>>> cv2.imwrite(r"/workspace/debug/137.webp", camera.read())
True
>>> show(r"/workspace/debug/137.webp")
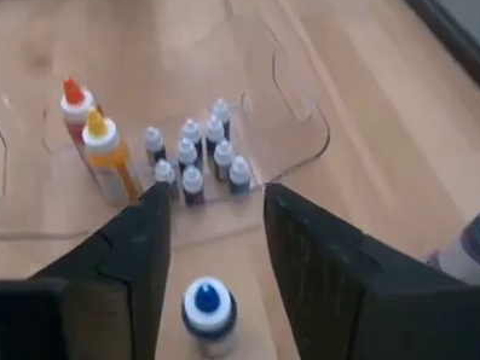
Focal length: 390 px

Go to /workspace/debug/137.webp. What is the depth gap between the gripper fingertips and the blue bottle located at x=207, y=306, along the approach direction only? 8.6cm
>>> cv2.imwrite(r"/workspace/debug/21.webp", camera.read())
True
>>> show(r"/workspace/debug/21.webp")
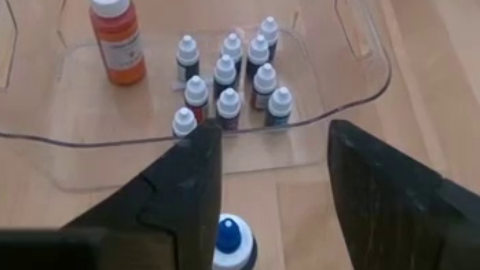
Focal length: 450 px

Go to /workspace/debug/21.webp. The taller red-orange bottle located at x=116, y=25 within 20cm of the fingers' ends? no
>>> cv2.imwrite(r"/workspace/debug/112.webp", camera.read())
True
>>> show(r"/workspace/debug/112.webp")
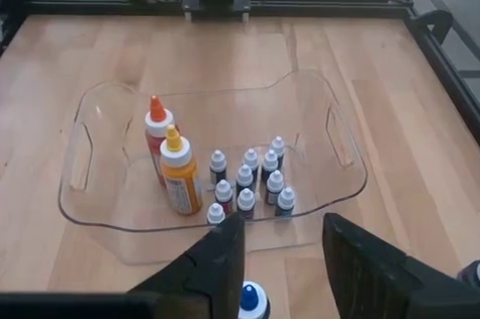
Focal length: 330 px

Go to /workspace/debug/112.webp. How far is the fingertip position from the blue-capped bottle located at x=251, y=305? 13.9cm
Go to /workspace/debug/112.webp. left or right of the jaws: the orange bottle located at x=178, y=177 left
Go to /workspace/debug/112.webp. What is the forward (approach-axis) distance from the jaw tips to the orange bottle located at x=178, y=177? 19.9cm
